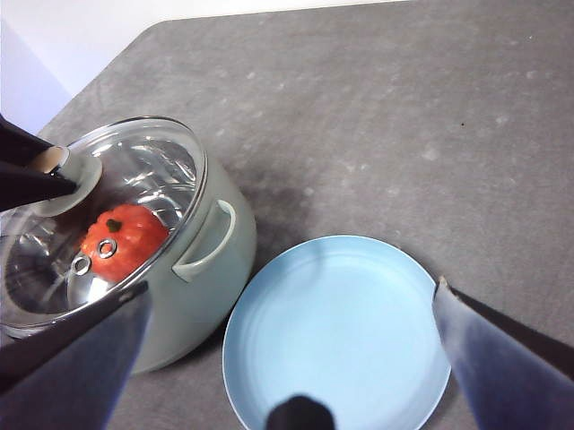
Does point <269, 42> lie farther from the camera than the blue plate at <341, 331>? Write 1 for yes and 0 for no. 1
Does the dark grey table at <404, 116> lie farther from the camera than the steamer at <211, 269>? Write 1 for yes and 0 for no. 1
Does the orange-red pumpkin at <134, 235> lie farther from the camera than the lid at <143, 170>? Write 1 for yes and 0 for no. 0
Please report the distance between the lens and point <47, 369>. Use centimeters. Close to 8.0 centimeters.
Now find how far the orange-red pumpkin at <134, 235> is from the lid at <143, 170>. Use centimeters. 10.6 centimeters
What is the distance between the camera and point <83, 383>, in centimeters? I'd say 9.3 centimeters.
